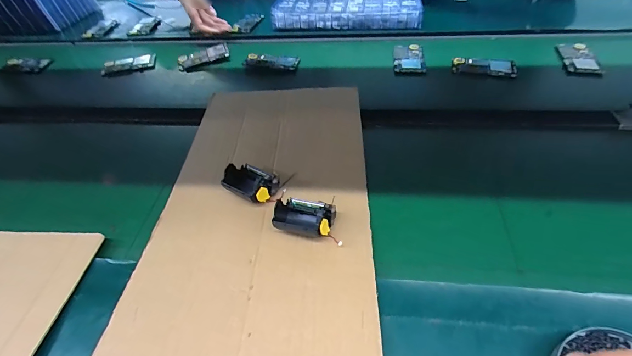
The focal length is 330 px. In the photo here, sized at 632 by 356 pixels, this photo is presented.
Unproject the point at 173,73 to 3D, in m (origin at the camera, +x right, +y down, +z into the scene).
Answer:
(-0.321, -0.234, 0.748)

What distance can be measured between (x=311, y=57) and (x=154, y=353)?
65.1 centimetres

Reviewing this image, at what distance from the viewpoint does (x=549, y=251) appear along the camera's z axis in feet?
1.333

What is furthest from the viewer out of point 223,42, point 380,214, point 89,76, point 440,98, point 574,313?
point 89,76

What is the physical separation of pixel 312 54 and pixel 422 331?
2.100ft

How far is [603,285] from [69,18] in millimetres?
1280

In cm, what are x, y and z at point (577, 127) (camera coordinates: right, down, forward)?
(44.2, -8.5, 56.1)

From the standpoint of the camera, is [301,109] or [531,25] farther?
[531,25]

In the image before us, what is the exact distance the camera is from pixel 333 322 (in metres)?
0.352

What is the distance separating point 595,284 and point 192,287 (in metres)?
0.458

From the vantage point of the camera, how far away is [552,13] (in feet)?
3.297

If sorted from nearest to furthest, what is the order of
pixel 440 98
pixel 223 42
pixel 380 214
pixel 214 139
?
1. pixel 380 214
2. pixel 214 139
3. pixel 440 98
4. pixel 223 42

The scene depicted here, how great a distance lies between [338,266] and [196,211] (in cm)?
22.0

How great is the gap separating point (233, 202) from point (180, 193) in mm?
90

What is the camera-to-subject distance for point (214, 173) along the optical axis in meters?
0.522

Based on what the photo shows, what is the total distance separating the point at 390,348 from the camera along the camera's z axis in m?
0.337

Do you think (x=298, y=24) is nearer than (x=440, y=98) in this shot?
No

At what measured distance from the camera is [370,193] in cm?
48.6

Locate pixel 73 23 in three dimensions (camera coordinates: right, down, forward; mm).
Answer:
(-686, -435, 940)

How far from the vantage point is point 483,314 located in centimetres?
35.7

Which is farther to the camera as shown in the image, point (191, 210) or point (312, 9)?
point (312, 9)

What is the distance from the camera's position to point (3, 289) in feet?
1.347

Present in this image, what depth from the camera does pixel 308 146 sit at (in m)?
0.554
